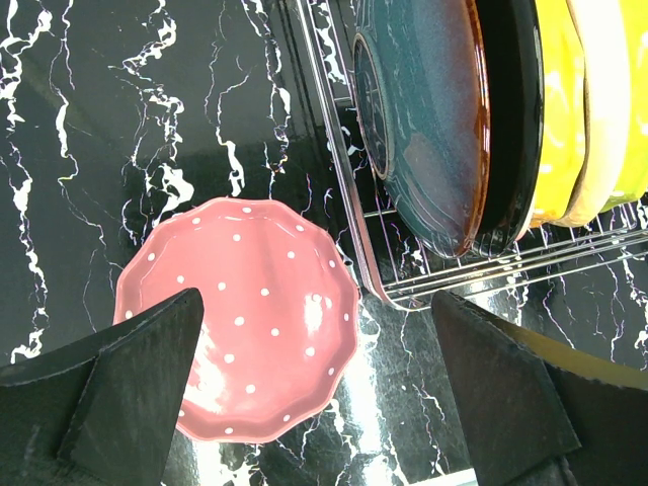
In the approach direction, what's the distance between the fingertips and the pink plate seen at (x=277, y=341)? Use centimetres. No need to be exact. around 7 cm
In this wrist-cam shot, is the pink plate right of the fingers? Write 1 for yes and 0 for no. 0
